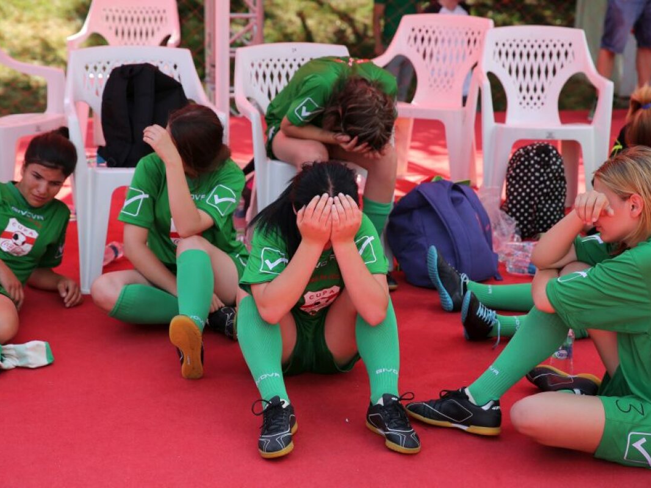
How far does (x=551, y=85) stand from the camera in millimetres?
4774

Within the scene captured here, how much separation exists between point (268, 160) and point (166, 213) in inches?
29.9

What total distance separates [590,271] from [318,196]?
2.17ft

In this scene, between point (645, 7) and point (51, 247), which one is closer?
point (51, 247)

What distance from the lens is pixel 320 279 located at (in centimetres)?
241

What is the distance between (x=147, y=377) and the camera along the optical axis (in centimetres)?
266

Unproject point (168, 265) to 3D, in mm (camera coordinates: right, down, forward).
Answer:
(-537, 72, 3099)

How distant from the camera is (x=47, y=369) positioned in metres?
2.70

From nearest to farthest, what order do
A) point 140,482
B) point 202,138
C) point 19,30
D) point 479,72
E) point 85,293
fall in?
1. point 140,482
2. point 202,138
3. point 85,293
4. point 479,72
5. point 19,30

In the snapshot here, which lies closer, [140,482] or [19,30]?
[140,482]

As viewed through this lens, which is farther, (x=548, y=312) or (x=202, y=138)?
(x=202, y=138)

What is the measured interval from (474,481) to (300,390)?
2.15 feet

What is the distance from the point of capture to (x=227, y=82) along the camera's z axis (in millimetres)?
4121

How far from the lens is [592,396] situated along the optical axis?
7.15 ft

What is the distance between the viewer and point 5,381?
2.59 meters

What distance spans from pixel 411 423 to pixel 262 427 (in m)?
0.41

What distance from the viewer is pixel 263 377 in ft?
7.54

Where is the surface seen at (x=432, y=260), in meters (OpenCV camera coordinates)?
(0.38, 0.06, 3.19)

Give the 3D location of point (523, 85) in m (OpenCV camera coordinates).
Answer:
(1.04, -0.84, 4.78)

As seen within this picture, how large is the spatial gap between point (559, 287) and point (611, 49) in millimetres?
4789

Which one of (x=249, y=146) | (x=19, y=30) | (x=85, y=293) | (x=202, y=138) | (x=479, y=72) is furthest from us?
(x=19, y=30)

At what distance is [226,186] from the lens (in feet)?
9.72

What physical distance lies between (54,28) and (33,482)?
689 centimetres
